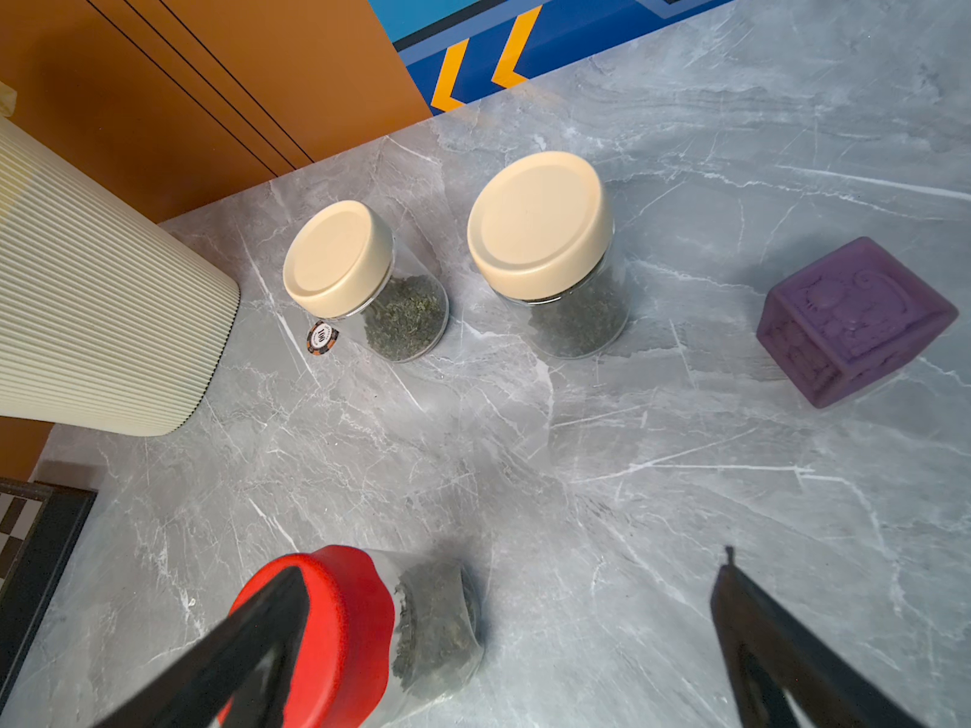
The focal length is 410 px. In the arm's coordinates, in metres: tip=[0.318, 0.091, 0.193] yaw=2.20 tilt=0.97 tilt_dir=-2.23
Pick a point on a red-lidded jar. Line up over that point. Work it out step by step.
Red-lidded jar: at (389, 650)
Spot straight below the gripper: (625, 577)
Error right in the image ≈ -0.085 m
Error up in the image ≈ -0.026 m
Image right, in the arm's axes = (cos(yaw), sin(yaw)) = (cos(2.20), sin(2.20)) = (-0.589, 0.808)
Image up, in the arm's axes = (-sin(yaw), cos(yaw)) = (-0.808, -0.589)
Move = error right * image right + error up * image up = -0.085 * (-0.589, 0.808) + (-0.026) * (-0.808, -0.589) = (0.071, -0.053) m
Target = tip + move = (0.318, 0.091) + (0.071, -0.053) = (0.389, 0.038) m
Distance to move = sqrt(0.071^2 + (-0.053)^2) = 0.089 m
Lined up before the move (within 0.02 m)? 0.089 >= 0.02, so no
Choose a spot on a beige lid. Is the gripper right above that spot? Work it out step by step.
Beige lid: at (539, 221)
Spot straight below the gripper: (625, 577)
Error right in the image ≈ -0.012 m
Error up in the image ≈ 0.164 m
Image right, in the arm's axes = (cos(yaw), sin(yaw)) = (cos(2.20), sin(2.20)) = (-0.589, 0.808)
Image up, in the arm's axes = (-sin(yaw), cos(yaw)) = (-0.808, -0.589)
Move = error right * image right + error up * image up = -0.012 * (-0.589, 0.808) + 0.164 * (-0.808, -0.589) = (-0.125, -0.106) m
Target = tip + move = (0.318, 0.091) + (-0.125, -0.106) = (0.193, -0.015) m
Distance to move = sqrt((-0.125)^2 + (-0.106)^2) = 0.164 m
Lined up (within 0.02 m)? 0.164 >= 0.02, so no
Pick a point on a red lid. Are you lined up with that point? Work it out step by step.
Red lid: at (341, 668)
Spot straight below the gripper: (625, 577)
Error right in the image ≈ -0.088 m
Error up in the image ≈ -0.029 m
Image right, in the arm's axes = (cos(yaw), sin(yaw)) = (cos(2.20), sin(2.20)) = (-0.589, 0.808)
Image up, in the arm's axes = (-sin(yaw), cos(yaw)) = (-0.808, -0.589)
Move = error right * image right + error up * image up = -0.088 * (-0.589, 0.808) + (-0.029) * (-0.808, -0.589) = (0.075, -0.054) m
Target = tip + move = (0.318, 0.091) + (0.075, -0.054) = (0.393, 0.037) m
Distance to move = sqrt(0.075^2 + (-0.054)^2) = 0.092 m
Lined up (within 0.02 m)? 0.092 >= 0.02, so no
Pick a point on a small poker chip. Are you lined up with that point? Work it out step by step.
Small poker chip: at (321, 340)
Spot straight below the gripper: (625, 577)
Error right in the image ≈ -0.287 m
Error up in the image ≈ 0.203 m
Image right, in the arm's axes = (cos(yaw), sin(yaw)) = (cos(2.20), sin(2.20)) = (-0.589, 0.808)
Image up, in the arm's axes = (-sin(yaw), cos(yaw)) = (-0.808, -0.589)
Move = error right * image right + error up * image up = -0.287 * (-0.589, 0.808) + 0.203 * (-0.808, -0.589) = (0.005, -0.351) m
Target = tip + move = (0.318, 0.091) + (0.005, -0.351) = (0.323, -0.260) m
Distance to move = sqrt(0.005^2 + (-0.351)^2) = 0.351 m
Lined up (within 0.02 m)? 0.351 >= 0.02, so no
